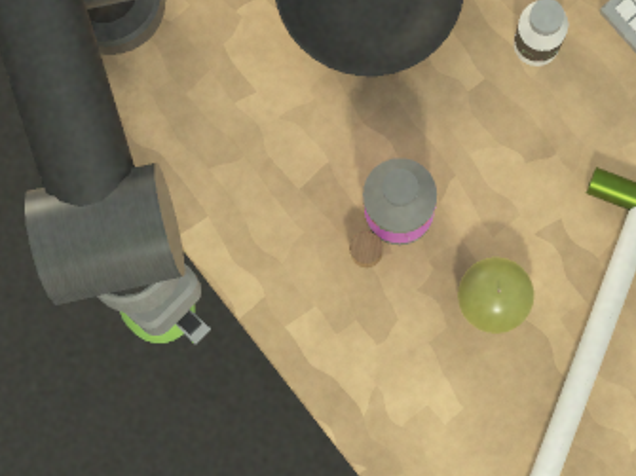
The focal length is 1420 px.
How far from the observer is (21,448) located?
6.474ft

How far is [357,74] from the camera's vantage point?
4.249 ft

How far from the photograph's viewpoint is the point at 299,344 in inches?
51.18

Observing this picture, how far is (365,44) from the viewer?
133.0cm

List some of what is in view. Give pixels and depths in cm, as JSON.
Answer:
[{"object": "bottle", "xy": [540, 33], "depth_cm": 124.3}, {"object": "hammer", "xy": [604, 315], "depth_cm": 126.4}]

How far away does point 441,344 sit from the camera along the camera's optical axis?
1.293 metres

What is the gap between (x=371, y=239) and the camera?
1277mm

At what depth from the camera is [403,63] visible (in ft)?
4.275

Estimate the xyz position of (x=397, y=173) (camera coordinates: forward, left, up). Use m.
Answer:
(1.182, -0.066, 0.054)

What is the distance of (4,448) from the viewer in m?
1.974
